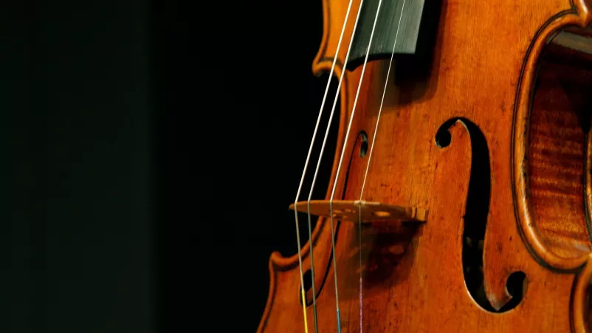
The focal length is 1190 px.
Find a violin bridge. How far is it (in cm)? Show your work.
Location: (362, 209)
Edges: (289, 206), (427, 215)
Span in pixels = sqrt((427 - 289)^2 + (215 - 206)^2) = 138 px
Real span: about 4.8 cm
Distance = focal length * real span / span in pixels = 1190 * 4.8 / 138 = 41.4 cm
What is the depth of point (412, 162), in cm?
43.0
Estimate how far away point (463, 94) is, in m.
0.424
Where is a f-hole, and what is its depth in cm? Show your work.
Location: (478, 219)
Edges: (460, 117), (494, 312)
Span in pixels = sqrt((494 - 460)^2 + (312 - 117)^2) = 198 px
Real span: about 6.9 cm
Distance = focal length * real span / span in pixels = 1190 * 6.9 / 198 = 41.5 cm
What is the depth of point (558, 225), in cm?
40.0
